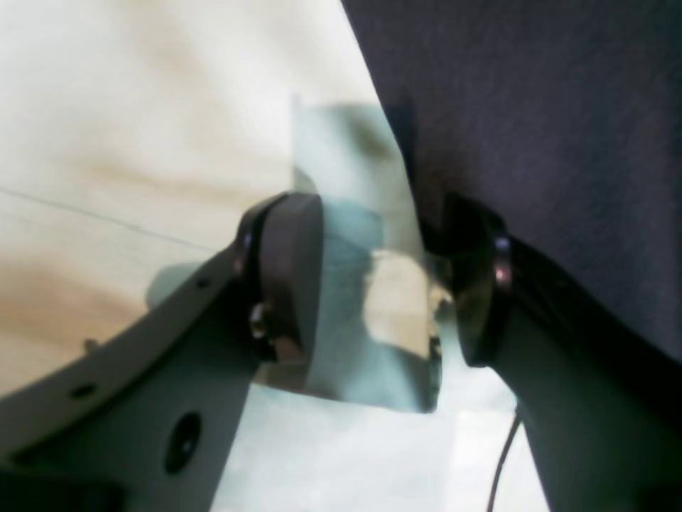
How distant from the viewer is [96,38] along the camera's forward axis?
127 millimetres

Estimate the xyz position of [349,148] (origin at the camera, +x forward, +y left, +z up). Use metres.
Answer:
(0.127, -0.003, 0.035)

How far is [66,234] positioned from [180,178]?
55 mm

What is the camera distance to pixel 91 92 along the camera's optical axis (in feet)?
0.432

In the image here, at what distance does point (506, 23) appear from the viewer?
0.348ft

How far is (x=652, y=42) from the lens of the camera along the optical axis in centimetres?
10.2

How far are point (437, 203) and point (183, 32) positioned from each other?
94 mm

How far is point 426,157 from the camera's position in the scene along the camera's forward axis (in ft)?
0.411

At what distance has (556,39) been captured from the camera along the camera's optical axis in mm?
105

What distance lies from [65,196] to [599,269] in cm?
18.6

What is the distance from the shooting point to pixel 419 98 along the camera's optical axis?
0.390ft

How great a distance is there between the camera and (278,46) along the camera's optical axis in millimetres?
121

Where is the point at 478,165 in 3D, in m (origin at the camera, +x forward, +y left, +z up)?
(0.121, -0.044, 0.029)

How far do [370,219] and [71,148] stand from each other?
4.00 inches

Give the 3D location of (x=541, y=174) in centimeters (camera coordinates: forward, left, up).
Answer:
(11.9, -6.4, 2.6)

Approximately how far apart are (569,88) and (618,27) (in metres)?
0.020

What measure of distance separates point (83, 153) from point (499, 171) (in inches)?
5.39

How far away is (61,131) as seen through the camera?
13.6cm
